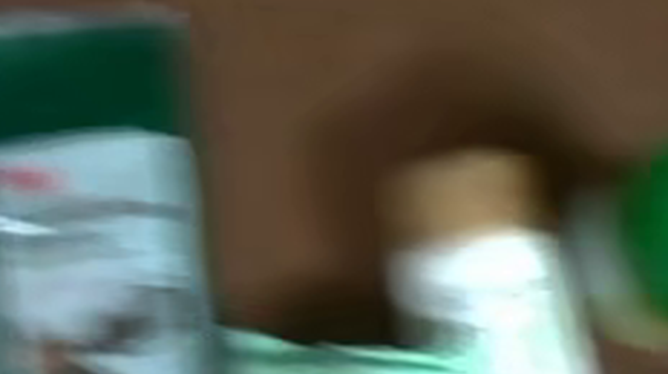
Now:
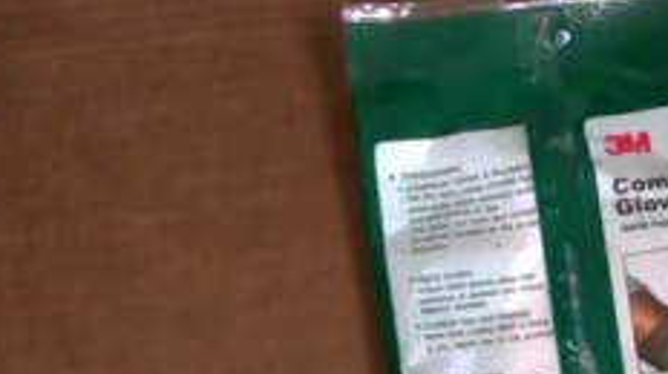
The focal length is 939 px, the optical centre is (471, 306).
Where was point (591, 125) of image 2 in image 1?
out of view
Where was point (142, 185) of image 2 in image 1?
out of view
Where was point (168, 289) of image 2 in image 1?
out of view
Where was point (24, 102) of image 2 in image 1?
out of view
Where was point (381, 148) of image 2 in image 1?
out of view
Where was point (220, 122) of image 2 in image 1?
out of view
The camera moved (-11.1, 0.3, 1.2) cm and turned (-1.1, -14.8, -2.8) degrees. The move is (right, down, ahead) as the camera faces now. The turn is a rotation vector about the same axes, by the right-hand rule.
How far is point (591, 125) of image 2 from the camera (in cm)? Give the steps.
Same point in image 1: out of view, so can't triangulate
Depth by eye ≈ 31.1 cm
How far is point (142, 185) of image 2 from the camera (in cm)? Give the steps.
Same point in image 1: out of view, so can't triangulate
Depth by eye ≈ 31.8 cm
